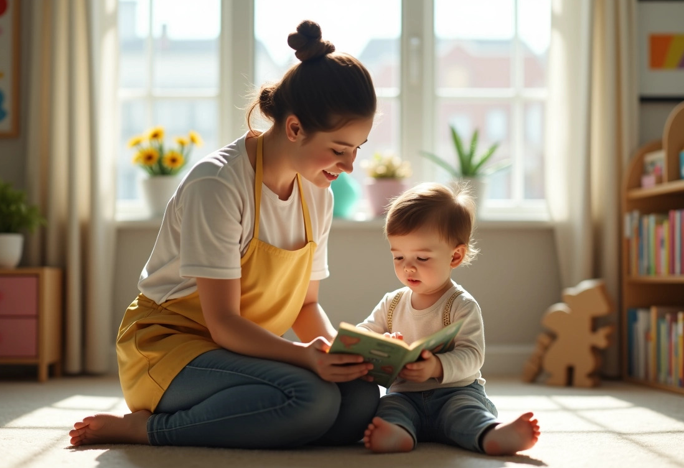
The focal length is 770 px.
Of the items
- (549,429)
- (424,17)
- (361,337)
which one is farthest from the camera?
(424,17)

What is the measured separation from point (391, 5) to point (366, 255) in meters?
1.11

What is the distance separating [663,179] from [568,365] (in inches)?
29.4

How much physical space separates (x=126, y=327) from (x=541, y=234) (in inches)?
81.7

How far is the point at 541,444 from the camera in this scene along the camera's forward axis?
1604 mm

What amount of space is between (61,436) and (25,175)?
5.72 ft

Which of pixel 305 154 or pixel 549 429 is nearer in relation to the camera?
pixel 305 154

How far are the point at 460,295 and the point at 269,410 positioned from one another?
0.48 metres

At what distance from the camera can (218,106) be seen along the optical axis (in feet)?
11.0

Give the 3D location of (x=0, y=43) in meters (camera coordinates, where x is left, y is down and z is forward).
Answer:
(1.41, -0.79, 3.18)

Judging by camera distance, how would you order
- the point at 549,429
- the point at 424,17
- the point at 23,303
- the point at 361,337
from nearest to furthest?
the point at 361,337 → the point at 549,429 → the point at 23,303 → the point at 424,17

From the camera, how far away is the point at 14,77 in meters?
3.18

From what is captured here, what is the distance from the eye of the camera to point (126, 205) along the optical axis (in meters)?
3.36

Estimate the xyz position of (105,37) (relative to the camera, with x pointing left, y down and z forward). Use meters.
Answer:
(0.97, -0.81, 3.18)

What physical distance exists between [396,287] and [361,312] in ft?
0.57

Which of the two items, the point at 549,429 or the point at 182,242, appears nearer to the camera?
the point at 182,242

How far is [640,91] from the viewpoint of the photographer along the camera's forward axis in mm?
3207

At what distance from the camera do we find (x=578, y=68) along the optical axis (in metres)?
3.20

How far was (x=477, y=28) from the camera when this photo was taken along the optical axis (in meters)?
3.38

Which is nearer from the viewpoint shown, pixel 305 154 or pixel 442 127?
pixel 305 154

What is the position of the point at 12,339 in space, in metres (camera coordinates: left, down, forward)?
(1.21, 0.39, 2.82)

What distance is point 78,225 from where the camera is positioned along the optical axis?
3027 millimetres

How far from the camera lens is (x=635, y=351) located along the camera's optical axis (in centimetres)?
289
